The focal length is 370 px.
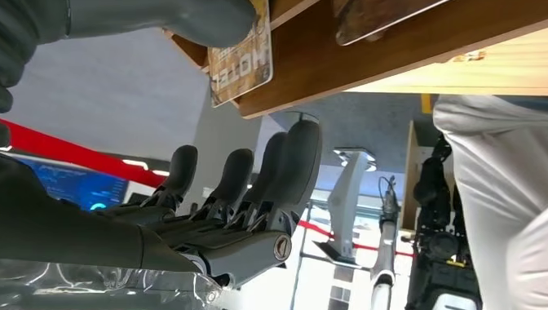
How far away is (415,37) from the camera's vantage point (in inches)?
4.59

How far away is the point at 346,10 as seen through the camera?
0.102 metres

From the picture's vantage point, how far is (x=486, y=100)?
696 mm

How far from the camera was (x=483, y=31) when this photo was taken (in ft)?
0.326

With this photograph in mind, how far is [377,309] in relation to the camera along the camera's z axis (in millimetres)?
1924

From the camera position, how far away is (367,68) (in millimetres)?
131

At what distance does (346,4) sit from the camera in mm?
102

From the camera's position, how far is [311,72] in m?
0.157
